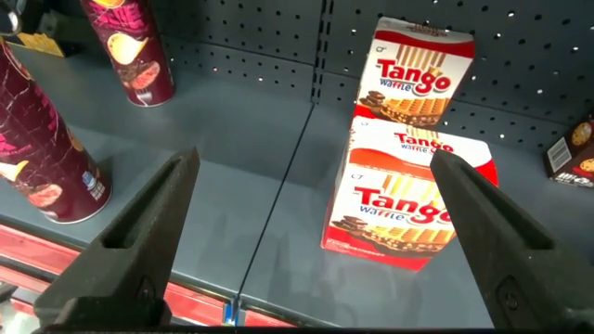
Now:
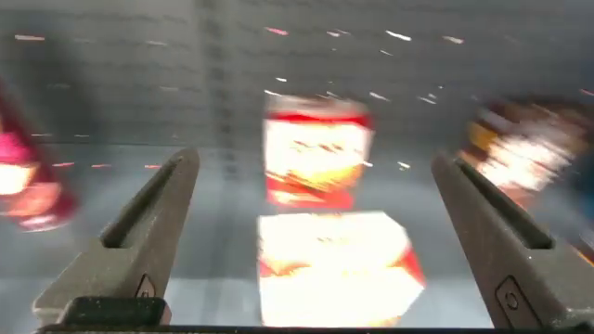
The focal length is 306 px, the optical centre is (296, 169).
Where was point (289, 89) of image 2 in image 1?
[397, 10]
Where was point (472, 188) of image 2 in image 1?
on the gripper
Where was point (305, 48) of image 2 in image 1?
out of view
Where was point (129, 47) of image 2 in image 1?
out of view
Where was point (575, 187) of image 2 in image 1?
out of view
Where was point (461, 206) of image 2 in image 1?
on the gripper
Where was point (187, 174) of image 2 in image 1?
on the gripper
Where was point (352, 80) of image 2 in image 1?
[471, 8]
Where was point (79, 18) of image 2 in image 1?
out of view
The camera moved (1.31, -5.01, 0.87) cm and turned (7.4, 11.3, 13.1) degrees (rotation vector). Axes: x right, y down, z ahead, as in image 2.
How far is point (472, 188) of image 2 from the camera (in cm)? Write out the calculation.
In image 1: it moves with the camera, so can't triangulate
Depth ≈ 9.8 cm
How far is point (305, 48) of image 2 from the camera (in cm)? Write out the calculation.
In image 1: out of view, so can't triangulate
Depth ≈ 32.4 cm
